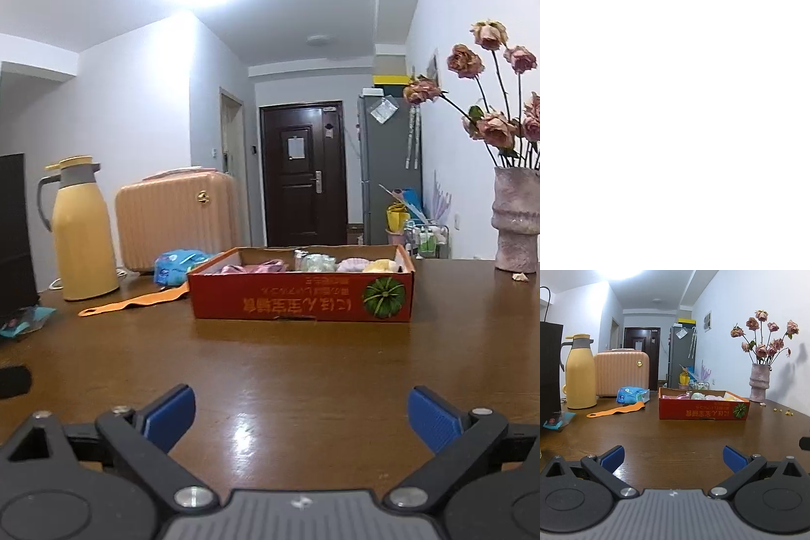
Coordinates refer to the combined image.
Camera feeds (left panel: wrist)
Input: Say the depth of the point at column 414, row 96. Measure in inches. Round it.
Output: 24 inches.
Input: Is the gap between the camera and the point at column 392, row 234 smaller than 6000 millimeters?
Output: Yes.
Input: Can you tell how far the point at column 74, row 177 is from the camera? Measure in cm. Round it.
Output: 70 centimeters.
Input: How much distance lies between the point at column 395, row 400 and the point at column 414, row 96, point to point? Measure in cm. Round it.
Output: 57 centimeters.
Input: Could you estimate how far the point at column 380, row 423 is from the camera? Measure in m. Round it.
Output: 0.27 meters.
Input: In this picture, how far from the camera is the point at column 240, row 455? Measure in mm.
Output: 247 millimeters.
